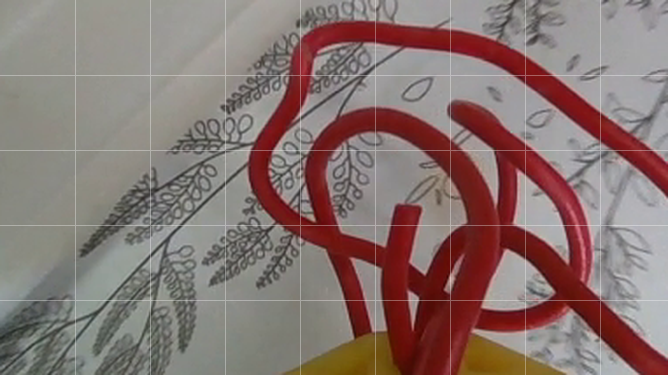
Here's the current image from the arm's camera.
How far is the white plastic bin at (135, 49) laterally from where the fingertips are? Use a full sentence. Measured sideways from the fingers, the position of the white plastic bin at (135, 49) is 3.2 centimeters to the left.
